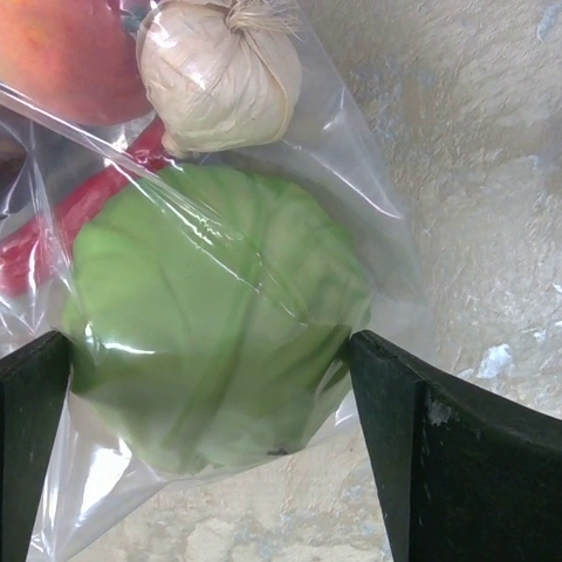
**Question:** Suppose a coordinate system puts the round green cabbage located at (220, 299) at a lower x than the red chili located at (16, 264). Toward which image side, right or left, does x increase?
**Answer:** left

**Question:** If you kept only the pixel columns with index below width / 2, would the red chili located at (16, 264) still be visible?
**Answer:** yes

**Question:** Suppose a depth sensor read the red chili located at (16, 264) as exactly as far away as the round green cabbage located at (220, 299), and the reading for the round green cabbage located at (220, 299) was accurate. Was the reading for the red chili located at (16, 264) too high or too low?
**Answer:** too low

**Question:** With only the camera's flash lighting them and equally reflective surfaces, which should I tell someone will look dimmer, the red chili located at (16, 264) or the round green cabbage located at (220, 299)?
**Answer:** the red chili

